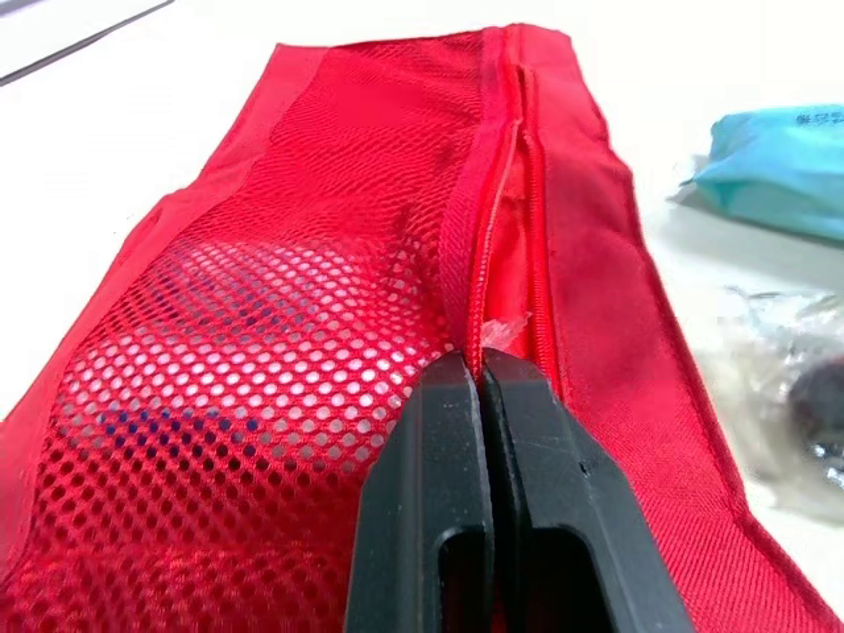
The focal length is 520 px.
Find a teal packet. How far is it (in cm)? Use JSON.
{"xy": [774, 170], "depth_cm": 17.6}
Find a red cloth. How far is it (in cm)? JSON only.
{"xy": [400, 194], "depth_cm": 14.8}
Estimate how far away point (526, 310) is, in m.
0.13
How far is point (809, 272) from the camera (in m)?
0.17
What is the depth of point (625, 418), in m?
0.12
